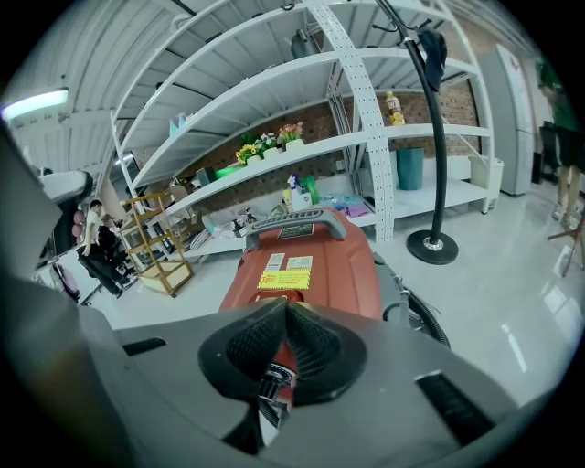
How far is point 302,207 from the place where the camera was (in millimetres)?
913

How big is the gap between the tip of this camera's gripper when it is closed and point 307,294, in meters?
0.037

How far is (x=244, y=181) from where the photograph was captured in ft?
4.623

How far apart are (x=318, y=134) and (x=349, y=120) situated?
31.0 centimetres

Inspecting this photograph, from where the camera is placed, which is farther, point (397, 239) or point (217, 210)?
point (217, 210)

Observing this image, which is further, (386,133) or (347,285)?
(386,133)

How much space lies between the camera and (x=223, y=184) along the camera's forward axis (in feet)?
2.454

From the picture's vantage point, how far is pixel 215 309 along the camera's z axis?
703 millimetres

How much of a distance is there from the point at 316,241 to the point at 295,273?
0.186 ft

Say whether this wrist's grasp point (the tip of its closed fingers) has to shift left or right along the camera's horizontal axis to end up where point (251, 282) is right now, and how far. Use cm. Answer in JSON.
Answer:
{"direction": "left", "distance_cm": 4.1}

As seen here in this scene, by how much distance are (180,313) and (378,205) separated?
1407mm

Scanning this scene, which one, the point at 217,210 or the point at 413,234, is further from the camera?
the point at 217,210

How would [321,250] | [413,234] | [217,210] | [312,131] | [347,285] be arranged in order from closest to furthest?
1. [347,285]
2. [321,250]
3. [413,234]
4. [312,131]
5. [217,210]

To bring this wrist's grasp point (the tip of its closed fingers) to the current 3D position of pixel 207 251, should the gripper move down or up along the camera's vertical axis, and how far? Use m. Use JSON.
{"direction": "down", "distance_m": 0.090}

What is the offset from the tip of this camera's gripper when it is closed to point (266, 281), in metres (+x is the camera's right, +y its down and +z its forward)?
(-0.021, 0.004, 0.055)

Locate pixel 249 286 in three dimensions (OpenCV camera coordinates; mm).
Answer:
(-50, 65, 165)

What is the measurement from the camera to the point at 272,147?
0.830m

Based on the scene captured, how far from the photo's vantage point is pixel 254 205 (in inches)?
58.39

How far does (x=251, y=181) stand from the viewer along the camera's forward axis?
1394 mm

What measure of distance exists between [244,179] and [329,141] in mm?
500

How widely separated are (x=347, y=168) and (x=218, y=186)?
1.039m

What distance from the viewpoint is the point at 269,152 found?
838 millimetres

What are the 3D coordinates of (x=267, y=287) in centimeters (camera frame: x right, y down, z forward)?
(-2.6, 6.1, 15.5)

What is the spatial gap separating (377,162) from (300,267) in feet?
2.264

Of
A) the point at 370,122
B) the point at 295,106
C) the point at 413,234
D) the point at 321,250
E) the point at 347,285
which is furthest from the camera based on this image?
the point at 295,106

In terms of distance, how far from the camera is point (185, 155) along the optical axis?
3.387 ft

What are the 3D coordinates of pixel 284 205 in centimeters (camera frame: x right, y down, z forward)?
(-4.7, -28.6, 131.7)
